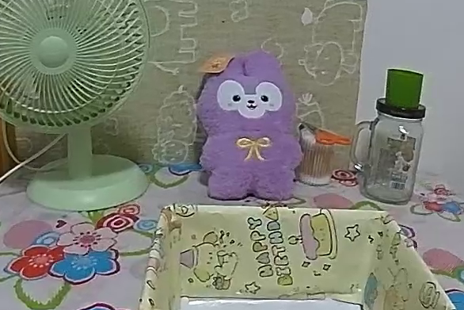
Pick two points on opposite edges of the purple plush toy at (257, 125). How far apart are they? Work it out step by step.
True size ≈ 12.7 cm
Endpoints: (206, 130), (296, 123)
Size in the image = √((296 − 206)² + (130 − 123)²) = 90 px
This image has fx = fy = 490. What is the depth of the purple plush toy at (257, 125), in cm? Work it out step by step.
Distance = focal length × true size ÷ size in the image = 490 × 12.7 ÷ 90 = 69.1 cm
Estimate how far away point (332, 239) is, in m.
0.41
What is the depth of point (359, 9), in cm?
69.5
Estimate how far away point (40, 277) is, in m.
0.47
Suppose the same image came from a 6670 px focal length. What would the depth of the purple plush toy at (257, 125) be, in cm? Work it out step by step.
Distance = focal length × true size ÷ size in the image = 6670 × 12.7 ÷ 90 = 941.2 cm
